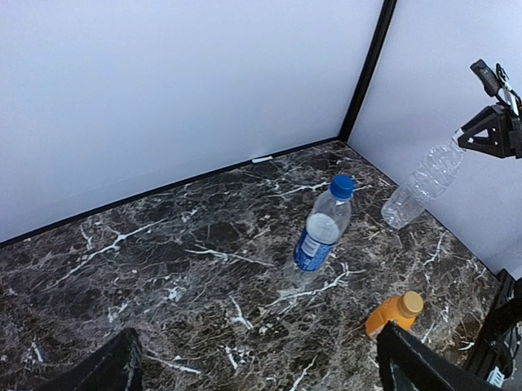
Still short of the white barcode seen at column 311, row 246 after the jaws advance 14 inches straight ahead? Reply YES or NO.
NO

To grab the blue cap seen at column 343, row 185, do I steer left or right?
Right

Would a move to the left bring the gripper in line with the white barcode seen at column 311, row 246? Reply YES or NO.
NO

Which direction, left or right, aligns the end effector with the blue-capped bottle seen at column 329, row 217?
Right

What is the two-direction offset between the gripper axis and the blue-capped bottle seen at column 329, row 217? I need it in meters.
Right by 0.096 meters, down by 0.088 meters

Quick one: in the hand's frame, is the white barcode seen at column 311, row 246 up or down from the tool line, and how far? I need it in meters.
Down by 0.145 meters

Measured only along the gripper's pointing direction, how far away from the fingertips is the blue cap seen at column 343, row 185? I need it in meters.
~0.260 meters

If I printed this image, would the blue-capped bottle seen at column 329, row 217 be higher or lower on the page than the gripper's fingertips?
Higher

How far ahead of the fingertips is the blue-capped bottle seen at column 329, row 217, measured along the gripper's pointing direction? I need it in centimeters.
~26.1 centimeters

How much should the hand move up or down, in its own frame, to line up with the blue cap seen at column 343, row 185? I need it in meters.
Down by 0.040 meters

